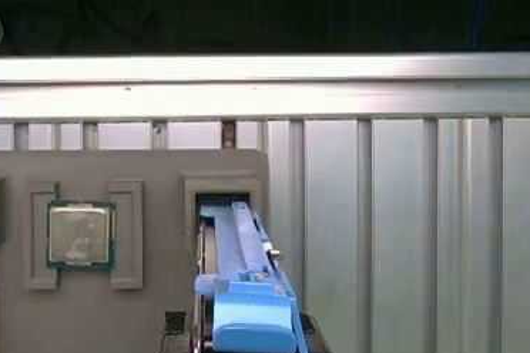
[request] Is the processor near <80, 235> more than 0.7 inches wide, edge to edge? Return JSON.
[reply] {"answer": true}
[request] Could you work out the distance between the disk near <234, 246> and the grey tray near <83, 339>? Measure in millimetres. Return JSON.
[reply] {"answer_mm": 177}
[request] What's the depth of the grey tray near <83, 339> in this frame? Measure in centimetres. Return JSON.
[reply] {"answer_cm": 32}
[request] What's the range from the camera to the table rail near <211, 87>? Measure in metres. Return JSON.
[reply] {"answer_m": 0.33}
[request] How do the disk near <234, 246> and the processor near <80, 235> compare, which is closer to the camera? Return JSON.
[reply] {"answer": "disk"}
